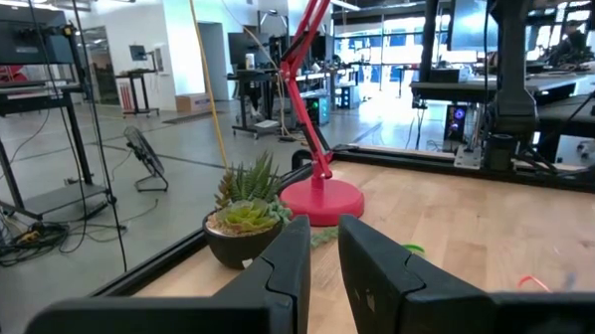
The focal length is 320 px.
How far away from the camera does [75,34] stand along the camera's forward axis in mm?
2013

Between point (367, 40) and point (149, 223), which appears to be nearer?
point (149, 223)

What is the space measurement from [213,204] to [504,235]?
203.5 cm

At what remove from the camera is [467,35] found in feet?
3.683

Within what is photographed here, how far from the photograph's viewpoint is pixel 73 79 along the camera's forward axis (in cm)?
216.6

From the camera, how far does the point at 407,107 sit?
447.2 cm

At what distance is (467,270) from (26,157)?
4.278 meters

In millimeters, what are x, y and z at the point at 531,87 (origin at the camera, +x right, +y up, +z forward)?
(736, 249, 1017)

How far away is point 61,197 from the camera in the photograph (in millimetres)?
2201

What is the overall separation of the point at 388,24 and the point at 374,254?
4.881m

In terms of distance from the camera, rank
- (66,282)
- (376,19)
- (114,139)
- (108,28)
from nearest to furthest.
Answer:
1. (66,282)
2. (114,139)
3. (376,19)
4. (108,28)

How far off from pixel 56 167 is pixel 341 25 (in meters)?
3.833

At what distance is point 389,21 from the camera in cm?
437.2

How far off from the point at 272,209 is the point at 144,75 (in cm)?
533.7

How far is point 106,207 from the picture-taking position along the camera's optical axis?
2253mm

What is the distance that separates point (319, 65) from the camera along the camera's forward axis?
14.179 feet

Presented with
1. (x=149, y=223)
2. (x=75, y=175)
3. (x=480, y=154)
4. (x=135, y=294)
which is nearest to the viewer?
(x=135, y=294)

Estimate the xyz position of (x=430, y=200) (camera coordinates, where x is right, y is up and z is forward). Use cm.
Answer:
(23.9, -6.0, 58.3)

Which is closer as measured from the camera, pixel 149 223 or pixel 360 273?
pixel 360 273

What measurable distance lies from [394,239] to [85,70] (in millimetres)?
2339

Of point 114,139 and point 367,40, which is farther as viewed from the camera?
point 367,40

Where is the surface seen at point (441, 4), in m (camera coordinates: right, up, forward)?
(0.525, 0.594, 1.179)

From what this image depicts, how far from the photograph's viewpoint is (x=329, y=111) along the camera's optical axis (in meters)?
4.625
